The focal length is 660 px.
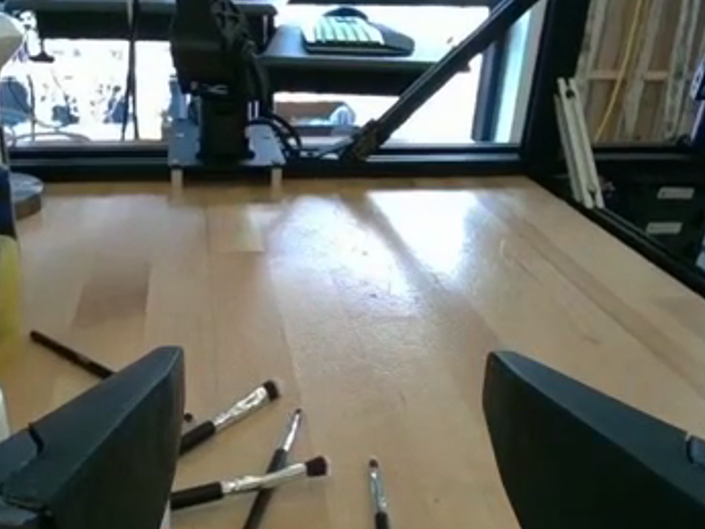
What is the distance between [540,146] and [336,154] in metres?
0.232

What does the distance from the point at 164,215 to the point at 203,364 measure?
10.17 inches

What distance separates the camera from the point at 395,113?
0.737m

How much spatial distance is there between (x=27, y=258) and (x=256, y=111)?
1.166 feet

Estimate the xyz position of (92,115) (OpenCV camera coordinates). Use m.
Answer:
(-1.197, -0.688, 2.920)

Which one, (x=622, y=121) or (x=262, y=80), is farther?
(x=622, y=121)

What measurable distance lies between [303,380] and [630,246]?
1.250 feet

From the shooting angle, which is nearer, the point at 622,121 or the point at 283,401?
the point at 283,401

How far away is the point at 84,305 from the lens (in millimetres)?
449

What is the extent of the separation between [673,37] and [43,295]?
12.316 ft

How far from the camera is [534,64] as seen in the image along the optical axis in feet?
2.503

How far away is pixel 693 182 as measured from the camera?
842 mm

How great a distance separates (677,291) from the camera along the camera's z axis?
1.805 ft

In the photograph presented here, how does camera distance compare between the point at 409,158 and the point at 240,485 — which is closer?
the point at 240,485

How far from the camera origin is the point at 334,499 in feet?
1.014

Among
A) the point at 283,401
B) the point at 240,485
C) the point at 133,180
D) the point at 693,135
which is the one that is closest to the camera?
the point at 240,485

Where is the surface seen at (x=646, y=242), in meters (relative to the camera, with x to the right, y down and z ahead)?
(0.263, -0.020, 0.631)

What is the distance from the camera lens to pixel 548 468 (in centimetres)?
8.9

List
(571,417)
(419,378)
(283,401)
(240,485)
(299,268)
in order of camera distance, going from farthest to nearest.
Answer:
(299,268) → (419,378) → (283,401) → (240,485) → (571,417)

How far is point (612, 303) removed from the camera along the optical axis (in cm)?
52.1

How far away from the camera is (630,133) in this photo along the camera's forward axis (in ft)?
12.228

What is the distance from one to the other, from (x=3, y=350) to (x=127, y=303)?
0.327ft

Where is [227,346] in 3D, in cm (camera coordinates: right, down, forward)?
(-8.1, 5.2, 41.9)
